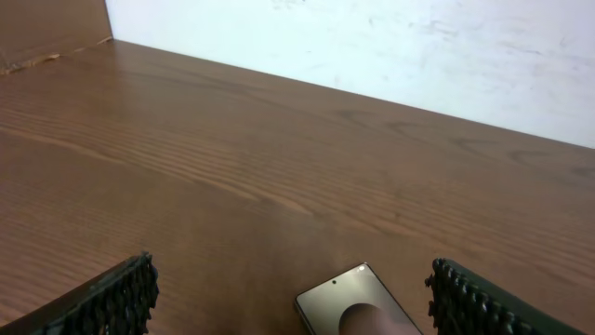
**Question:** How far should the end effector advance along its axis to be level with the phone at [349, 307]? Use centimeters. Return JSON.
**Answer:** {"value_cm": 9.8}

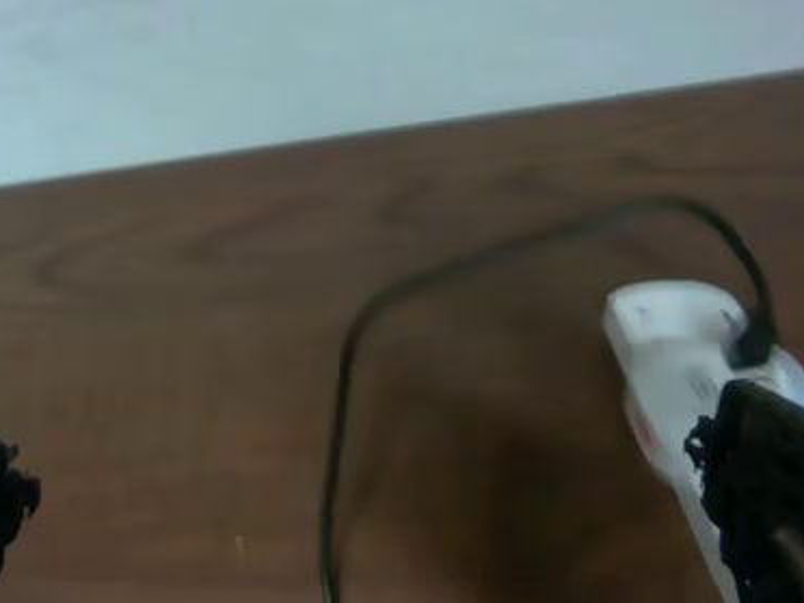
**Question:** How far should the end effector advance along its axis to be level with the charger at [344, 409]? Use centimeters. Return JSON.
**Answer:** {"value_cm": 22.7}

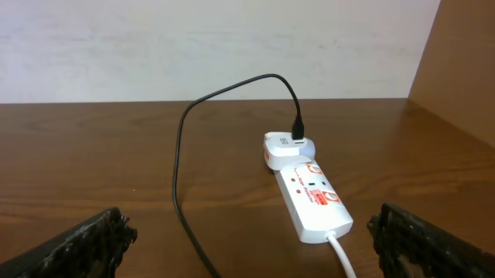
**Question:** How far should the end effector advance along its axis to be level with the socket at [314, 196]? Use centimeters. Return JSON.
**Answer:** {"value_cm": 18.3}

